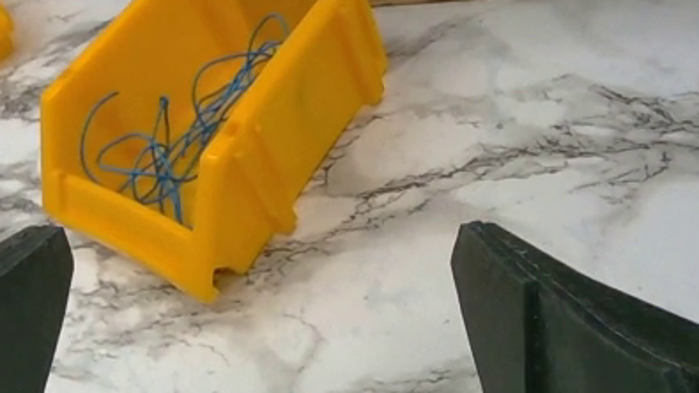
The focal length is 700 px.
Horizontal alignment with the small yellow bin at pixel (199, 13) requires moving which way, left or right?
left
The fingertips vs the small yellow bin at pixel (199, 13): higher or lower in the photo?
lower
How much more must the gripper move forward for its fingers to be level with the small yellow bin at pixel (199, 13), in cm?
24 centimeters
